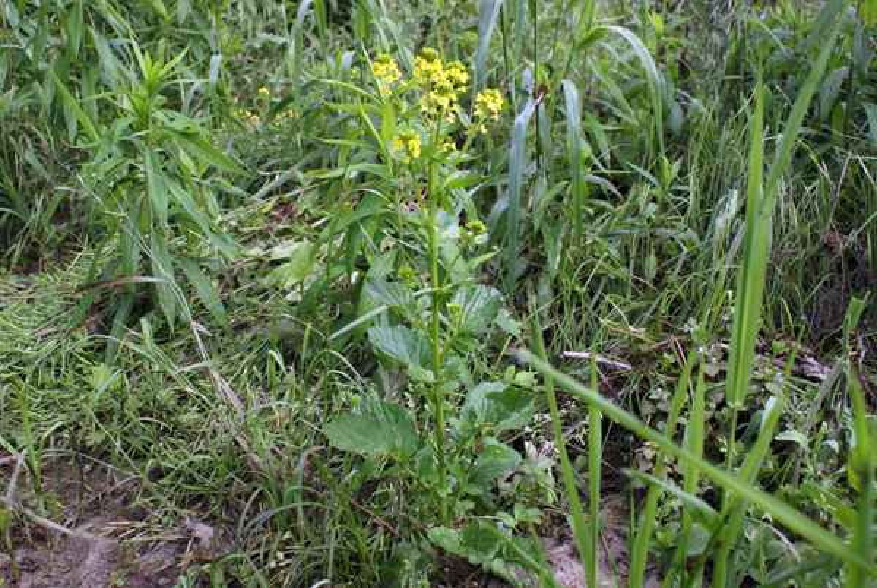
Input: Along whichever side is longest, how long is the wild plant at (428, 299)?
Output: approximately 53.9 cm
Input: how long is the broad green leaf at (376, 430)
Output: approximately 10.4 cm
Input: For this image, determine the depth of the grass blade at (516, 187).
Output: approximately 100.7 cm
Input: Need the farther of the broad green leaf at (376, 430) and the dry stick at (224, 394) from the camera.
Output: the dry stick
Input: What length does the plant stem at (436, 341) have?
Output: approximately 38.7 cm
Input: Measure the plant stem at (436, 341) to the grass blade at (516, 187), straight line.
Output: approximately 31.5 cm
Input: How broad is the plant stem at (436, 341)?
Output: approximately 0.9 cm
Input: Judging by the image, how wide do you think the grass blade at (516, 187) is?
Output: approximately 1.6 cm
